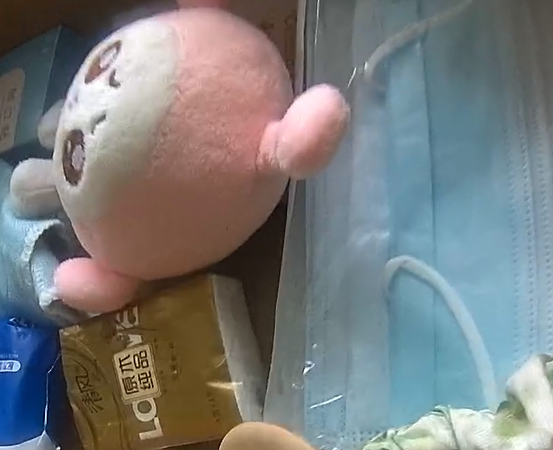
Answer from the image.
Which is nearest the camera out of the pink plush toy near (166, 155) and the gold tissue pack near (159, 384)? pink plush toy
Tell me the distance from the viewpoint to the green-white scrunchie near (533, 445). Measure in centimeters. 11
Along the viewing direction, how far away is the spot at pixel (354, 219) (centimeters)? 18
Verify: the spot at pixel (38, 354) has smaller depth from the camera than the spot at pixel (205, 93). No.
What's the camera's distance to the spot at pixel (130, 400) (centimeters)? 19
